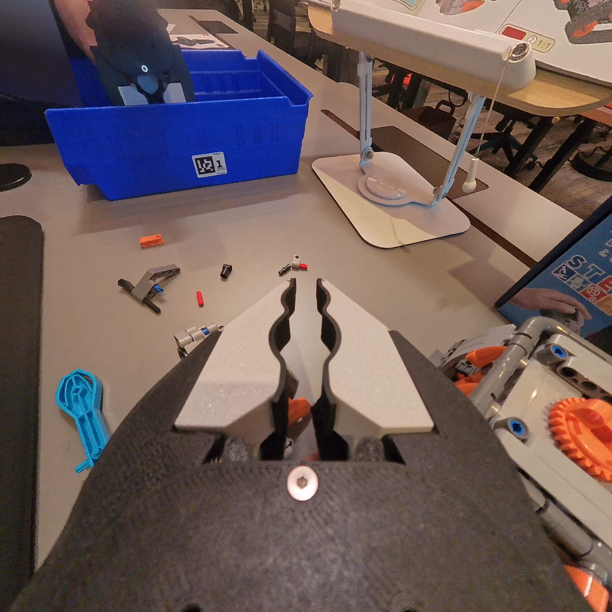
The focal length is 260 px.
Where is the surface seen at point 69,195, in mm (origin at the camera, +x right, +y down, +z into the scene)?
(-309, -144, 334)

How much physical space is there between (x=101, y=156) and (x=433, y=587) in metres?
0.409

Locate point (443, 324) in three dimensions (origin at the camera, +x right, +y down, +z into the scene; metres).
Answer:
(0.140, 0.019, 0.261)

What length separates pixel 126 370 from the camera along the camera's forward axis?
0.690ft

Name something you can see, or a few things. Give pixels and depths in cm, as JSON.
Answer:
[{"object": "black pin", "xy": [283, 270], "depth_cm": 28.1}, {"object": "orange gear", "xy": [579, 440], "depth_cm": 9.3}, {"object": "table", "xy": [331, 238], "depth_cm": 32.4}, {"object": "black axle", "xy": [152, 307], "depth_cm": 24.1}, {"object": "red pin", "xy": [199, 298], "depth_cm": 25.2}]

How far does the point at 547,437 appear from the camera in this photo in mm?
100

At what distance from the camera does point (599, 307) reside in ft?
0.651

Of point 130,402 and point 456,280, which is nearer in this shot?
point 130,402

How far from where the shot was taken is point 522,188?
1.422ft

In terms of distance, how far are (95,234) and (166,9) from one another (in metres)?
1.660

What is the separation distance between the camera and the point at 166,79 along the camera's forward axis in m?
0.299

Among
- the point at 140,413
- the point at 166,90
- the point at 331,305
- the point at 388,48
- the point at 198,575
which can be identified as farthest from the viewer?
the point at 166,90

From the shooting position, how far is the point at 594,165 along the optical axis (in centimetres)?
216.6

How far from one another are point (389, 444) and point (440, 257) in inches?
12.26

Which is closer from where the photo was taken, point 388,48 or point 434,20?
point 434,20

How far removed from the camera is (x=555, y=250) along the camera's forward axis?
0.210m

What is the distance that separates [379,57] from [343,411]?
14.03 inches

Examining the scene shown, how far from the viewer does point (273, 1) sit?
2.053m
